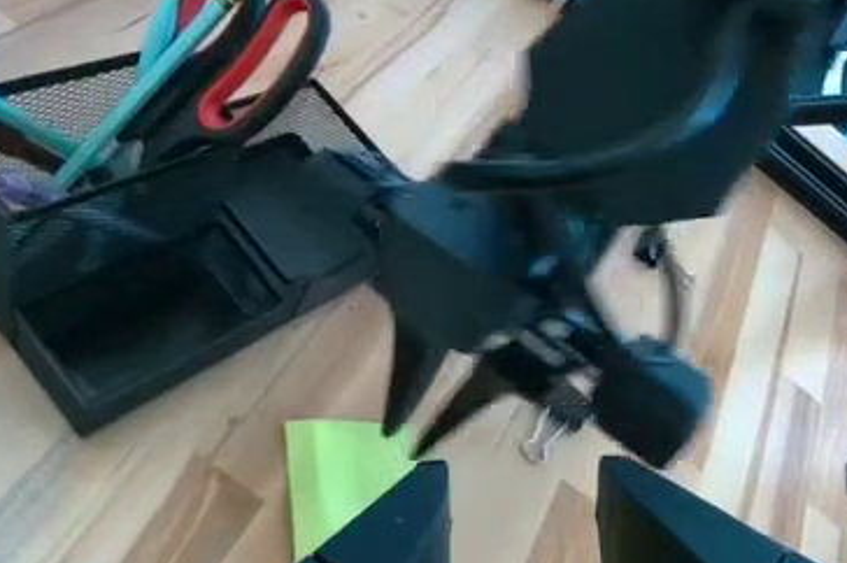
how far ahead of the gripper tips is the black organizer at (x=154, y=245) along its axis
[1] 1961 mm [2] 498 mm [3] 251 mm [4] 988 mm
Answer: 3
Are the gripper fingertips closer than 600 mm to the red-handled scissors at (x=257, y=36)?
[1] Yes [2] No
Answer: 1
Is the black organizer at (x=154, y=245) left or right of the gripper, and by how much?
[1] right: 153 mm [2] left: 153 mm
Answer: 2
